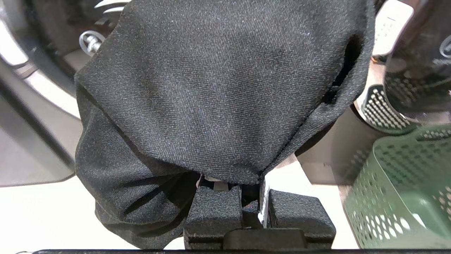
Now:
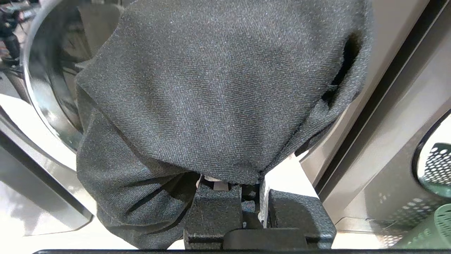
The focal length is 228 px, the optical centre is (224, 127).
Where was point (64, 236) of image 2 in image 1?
[52, 187]
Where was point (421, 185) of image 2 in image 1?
[362, 120]
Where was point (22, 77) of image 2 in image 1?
out of view
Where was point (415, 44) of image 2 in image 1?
out of view
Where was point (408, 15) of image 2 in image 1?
out of view
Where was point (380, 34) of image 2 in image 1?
out of view
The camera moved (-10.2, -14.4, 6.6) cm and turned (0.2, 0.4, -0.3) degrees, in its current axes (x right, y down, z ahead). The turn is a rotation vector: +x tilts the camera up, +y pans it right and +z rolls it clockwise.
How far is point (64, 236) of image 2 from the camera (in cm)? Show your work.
In image 1: (52, 187)
Lens distortion: small
With the camera's turn undone = (52, 187) rotated by (-0.2, -0.4, 0.3) degrees = (49, 187)
Disparity in y = 187 - 236 = -49 px
Pixels from centre = 187 - 127 = 60 px
Depth = (focal length * move down - pixels from centre * move ahead) / disparity = (228 * (-14.4) - 60 * 6.6) / (-49) = (-3283.2 - 396) / (-49) = -3679.2 / (-49) = 75.1 cm
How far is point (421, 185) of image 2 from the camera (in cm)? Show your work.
In image 1: (362, 120)
Lens distortion: too large to triangulate
Depth: about 50.2 cm
